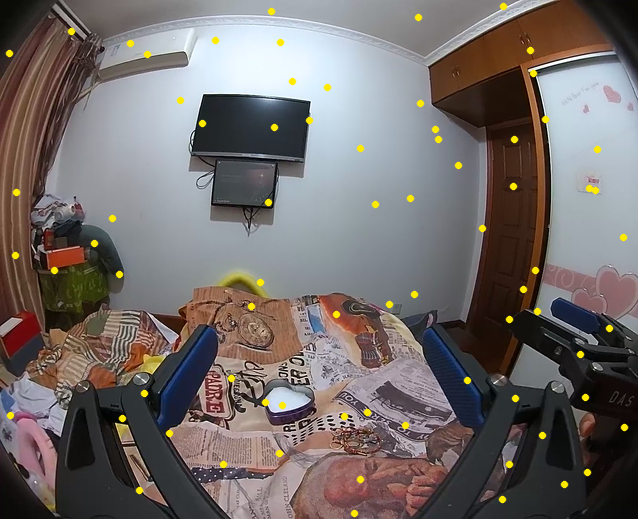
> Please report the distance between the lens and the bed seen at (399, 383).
0.48 meters.
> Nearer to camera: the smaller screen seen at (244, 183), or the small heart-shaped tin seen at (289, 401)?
The small heart-shaped tin.
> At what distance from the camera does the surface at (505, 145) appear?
1.56 meters.
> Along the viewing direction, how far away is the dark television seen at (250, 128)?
1.34 meters.
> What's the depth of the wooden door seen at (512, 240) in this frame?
1.57 meters.
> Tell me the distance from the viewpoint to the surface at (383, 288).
1.85 meters.
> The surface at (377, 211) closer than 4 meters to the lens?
Yes.
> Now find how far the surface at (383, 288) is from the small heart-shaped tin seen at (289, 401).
1.54 meters.
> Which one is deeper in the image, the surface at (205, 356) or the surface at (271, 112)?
The surface at (271, 112).
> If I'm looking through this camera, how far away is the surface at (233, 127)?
1.31 meters.
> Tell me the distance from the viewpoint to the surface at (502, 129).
1.56 meters.
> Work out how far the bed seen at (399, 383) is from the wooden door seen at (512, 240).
1.85 meters.
